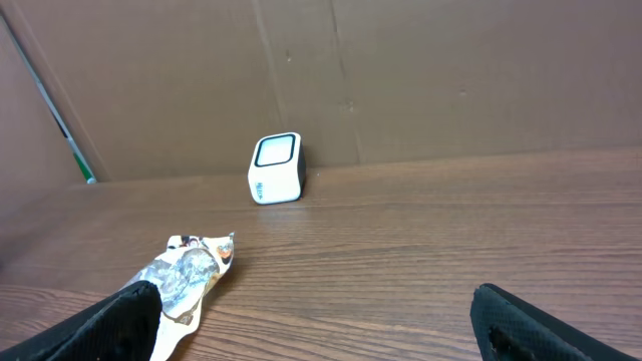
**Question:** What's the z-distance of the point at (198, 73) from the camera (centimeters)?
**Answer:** 69 cm.

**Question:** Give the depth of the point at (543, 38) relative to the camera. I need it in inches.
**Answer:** 19 in.

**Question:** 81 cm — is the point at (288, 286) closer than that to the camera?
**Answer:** Yes.

